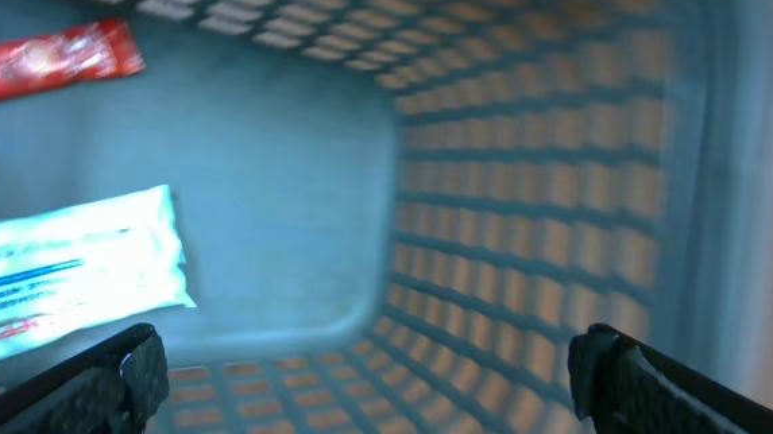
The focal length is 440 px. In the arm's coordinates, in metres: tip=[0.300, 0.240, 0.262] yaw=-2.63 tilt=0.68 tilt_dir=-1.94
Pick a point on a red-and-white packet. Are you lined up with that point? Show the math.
Red-and-white packet: at (39, 64)
Where the gripper would land if lowered vertically: (185, 226)
Offset right in the picture ≈ -0.079 m
Offset up in the picture ≈ 0.099 m
Picture right, in the arm's axes = (cos(yaw), sin(yaw)) = (cos(-2.63), sin(-2.63)) = (-0.872, -0.490)
Picture up, in the arm's axes = (-sin(yaw), cos(yaw)) = (0.490, -0.872)
Move = offset right * picture right + offset up * picture up = -0.079 * (-0.872, -0.490) + 0.099 * (0.490, -0.872) = (0.117, -0.048) m
Target = tip + move = (0.300, 0.240) + (0.117, -0.048) = (0.417, 0.192) m
Length of the move = sqrt(0.117^2 + (-0.048)^2) = 0.126 m
Lined up (within 0.02 m)? 0.126 >= 0.02, so no
